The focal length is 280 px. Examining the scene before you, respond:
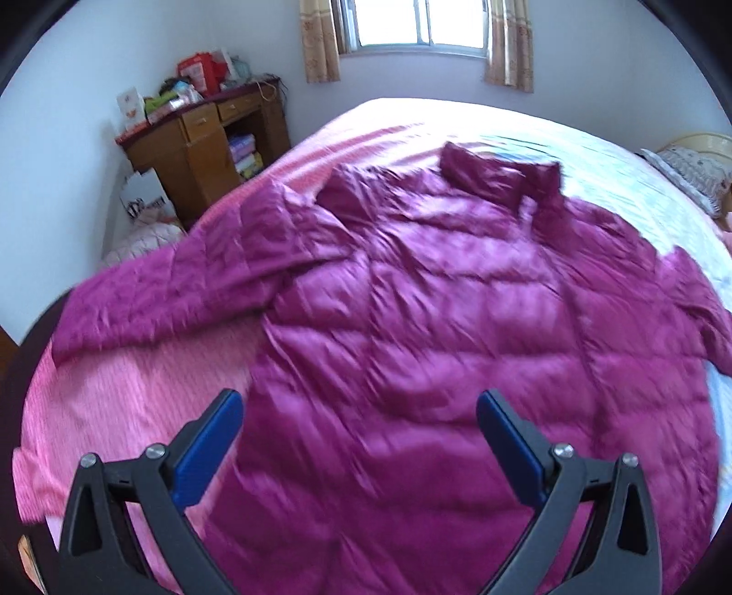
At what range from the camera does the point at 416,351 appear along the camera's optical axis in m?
0.15

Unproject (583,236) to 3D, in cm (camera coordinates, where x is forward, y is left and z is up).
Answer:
(21.0, -23.3, 7.6)

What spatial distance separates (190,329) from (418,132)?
58.7 centimetres

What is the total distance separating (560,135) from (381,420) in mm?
1079

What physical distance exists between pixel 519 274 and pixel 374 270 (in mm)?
109

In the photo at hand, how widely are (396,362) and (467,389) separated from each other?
4.2cm

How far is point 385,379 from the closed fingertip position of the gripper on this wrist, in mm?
21

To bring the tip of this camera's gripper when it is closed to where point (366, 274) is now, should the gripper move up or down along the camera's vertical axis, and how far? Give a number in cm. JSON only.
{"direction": "up", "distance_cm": 5.9}

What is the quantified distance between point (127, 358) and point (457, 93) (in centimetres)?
210.4

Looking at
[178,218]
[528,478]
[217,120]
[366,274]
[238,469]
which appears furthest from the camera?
[178,218]

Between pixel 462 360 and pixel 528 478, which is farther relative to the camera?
pixel 462 360

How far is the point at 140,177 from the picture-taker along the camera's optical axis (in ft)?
3.54

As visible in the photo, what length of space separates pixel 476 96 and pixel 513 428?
6.847 ft

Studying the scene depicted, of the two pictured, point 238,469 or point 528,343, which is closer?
point 238,469

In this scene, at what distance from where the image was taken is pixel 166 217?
4.123 feet

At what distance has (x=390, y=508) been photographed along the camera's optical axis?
103 millimetres

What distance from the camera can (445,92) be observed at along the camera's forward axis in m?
1.39

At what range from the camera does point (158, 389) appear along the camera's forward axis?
0.502 ft

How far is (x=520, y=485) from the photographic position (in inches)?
2.47

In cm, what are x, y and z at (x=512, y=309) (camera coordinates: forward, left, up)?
(16.1, -10.0, 0.1)

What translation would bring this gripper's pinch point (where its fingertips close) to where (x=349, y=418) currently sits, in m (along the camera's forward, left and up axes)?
(0.004, 0.004, -0.019)

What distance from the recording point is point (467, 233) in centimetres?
21.9

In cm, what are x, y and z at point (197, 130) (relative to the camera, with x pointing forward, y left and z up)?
(102.9, 80.7, 91.5)

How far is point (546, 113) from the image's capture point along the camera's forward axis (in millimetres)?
1229

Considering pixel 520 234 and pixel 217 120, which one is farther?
pixel 217 120

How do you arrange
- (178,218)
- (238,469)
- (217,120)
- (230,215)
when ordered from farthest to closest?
1. (178,218)
2. (217,120)
3. (230,215)
4. (238,469)

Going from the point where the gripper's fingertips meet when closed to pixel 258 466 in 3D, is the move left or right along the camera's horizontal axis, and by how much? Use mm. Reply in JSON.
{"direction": "left", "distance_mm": 49}
